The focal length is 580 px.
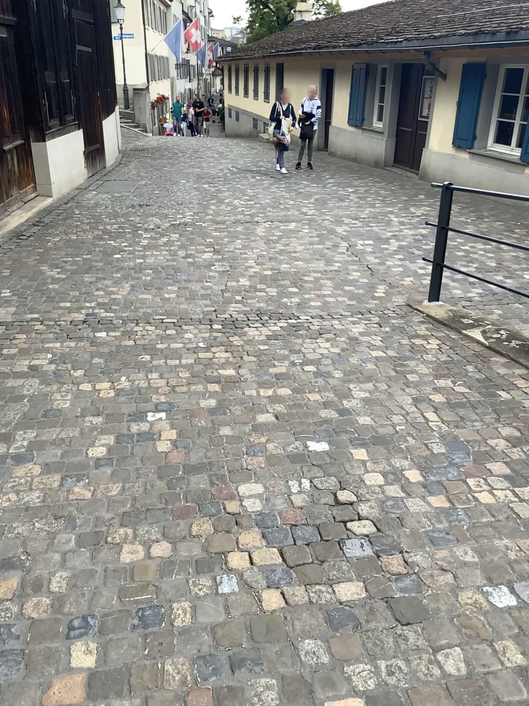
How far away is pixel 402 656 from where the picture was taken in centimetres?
166

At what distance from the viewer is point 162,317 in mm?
4477

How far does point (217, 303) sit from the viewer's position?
4848 millimetres

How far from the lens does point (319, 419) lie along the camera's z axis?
3.02 meters

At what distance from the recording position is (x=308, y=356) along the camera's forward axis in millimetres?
3824

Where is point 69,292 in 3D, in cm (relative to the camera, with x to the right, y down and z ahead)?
(-165, -45, 497)

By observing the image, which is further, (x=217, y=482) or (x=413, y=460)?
(x=413, y=460)

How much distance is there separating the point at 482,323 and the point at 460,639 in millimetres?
3211

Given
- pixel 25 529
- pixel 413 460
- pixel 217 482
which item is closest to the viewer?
pixel 25 529

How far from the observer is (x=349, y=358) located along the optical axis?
12.4 feet

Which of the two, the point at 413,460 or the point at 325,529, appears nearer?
the point at 325,529

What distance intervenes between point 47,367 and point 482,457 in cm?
250

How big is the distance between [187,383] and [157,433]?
0.58 meters

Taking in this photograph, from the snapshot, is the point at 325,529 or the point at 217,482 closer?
the point at 325,529

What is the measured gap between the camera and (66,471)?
8.29 ft

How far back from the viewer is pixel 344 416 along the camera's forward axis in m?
3.05

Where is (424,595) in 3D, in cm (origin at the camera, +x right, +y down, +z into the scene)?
(51, 80, 186)

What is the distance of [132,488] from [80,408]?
0.82 m

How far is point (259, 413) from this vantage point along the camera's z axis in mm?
3072

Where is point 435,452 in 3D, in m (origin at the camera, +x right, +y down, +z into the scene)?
(0.80, 0.50, 2.71)

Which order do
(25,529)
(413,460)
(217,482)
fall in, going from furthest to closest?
1. (413,460)
2. (217,482)
3. (25,529)

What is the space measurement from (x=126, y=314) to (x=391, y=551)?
3.03 m

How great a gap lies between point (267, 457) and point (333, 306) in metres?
2.44
